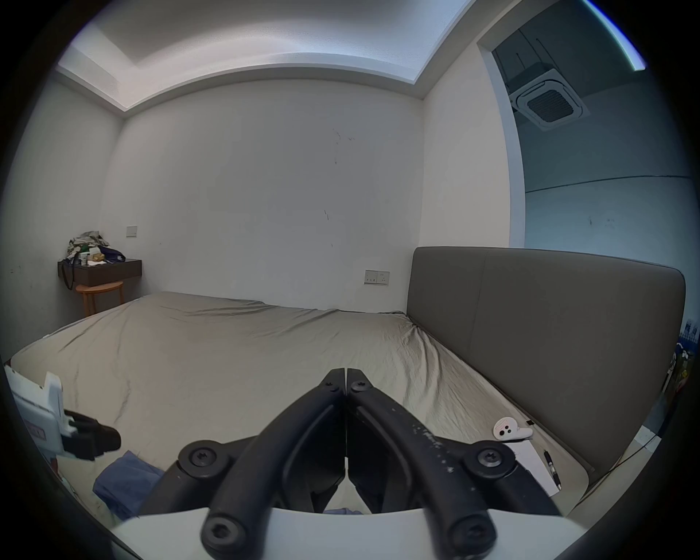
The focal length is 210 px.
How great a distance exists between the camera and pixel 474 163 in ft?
2.702

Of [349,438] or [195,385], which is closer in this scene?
[349,438]

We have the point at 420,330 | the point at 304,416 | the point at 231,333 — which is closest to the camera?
the point at 304,416

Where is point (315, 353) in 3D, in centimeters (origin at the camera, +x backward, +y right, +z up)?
(-80.6, -14.3, -29.8)

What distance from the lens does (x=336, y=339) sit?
0.956 m

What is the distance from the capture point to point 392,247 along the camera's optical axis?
1.443 metres

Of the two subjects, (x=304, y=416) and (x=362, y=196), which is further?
(x=362, y=196)

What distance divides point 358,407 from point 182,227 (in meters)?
1.784

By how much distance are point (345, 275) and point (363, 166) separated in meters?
0.796

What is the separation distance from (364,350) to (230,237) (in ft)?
3.838

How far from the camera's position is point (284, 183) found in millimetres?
1286

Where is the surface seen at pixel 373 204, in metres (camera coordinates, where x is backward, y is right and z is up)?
(-1.384, 0.161, 0.533)

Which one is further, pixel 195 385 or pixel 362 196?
pixel 362 196

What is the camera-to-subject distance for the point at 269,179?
1.267 m

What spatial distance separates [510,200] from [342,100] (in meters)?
1.436

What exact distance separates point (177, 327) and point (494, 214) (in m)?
1.559

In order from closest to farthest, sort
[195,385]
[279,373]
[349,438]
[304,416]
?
[304,416] → [349,438] → [195,385] → [279,373]

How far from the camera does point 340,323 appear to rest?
119.1cm

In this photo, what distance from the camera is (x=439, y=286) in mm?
1047

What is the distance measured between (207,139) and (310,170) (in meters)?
0.941

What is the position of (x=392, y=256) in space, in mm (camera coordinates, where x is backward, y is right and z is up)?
(-1453, 299, 173)

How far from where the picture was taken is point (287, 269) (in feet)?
4.514

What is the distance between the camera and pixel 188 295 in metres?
1.256
